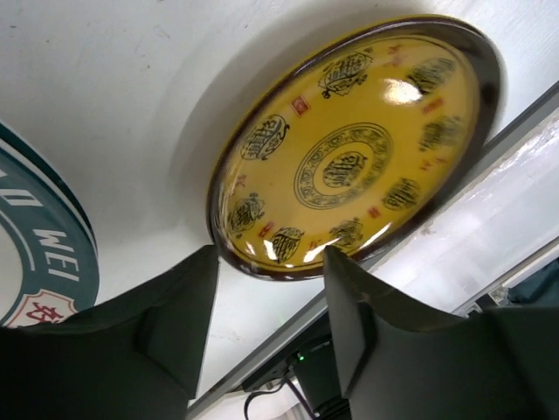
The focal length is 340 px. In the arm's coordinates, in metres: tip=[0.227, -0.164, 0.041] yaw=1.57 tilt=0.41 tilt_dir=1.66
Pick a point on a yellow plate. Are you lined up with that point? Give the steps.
Yellow plate: pixel (363, 137)
Spot straight below the gripper: (250, 215)
Error right in the picture ≈ 0.059 m
Error up in the picture ≈ 0.026 m
Picture right, in the arm's axes = (cos(yaw), sin(yaw)) = (cos(1.57), sin(1.57)) = (0.001, 1.000)
Picture up, in the arm's axes = (-sin(yaw), cos(yaw)) = (-1.000, 0.001)
Move = error right × picture right + error up × picture up = 0.059 × (0.001, 1.000) + 0.026 × (-1.000, 0.001) = (-0.026, 0.059) m
Goal = tip + move = (0.227, -0.164) + (-0.026, 0.059) = (0.201, -0.105) m
Distance to move = √((-0.026)² + 0.059²) = 0.064 m
Lined up (within 0.02 m)? 0.064 ≥ 0.02, so no
